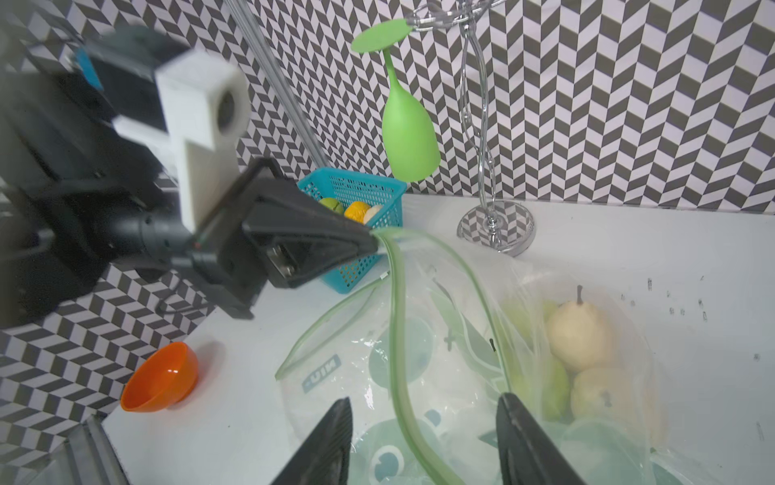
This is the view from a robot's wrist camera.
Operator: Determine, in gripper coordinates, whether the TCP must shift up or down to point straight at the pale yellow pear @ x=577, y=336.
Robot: Down.
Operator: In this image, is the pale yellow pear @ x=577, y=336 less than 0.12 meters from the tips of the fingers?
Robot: No.
